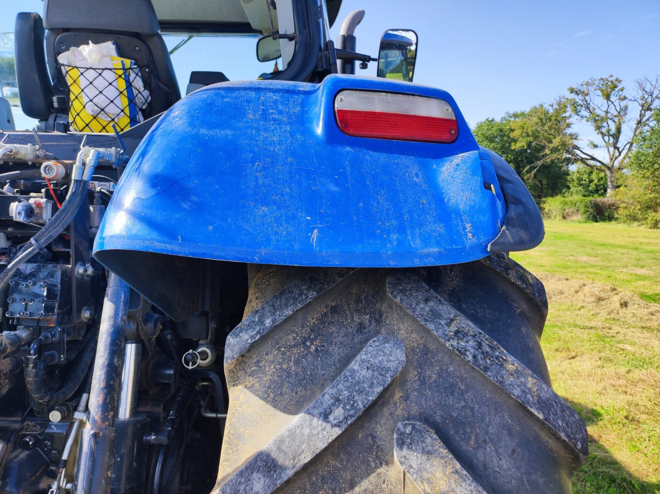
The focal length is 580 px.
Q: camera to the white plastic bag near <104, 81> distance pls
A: 1771 millimeters from the camera.
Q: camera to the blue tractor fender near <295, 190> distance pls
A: 1103 millimeters from the camera.
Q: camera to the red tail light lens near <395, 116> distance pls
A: 1225 millimeters from the camera.
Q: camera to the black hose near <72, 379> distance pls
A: 1487 millimeters from the camera.
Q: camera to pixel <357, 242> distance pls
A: 1071 millimeters from the camera.
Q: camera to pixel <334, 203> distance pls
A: 1099 millimeters from the camera.
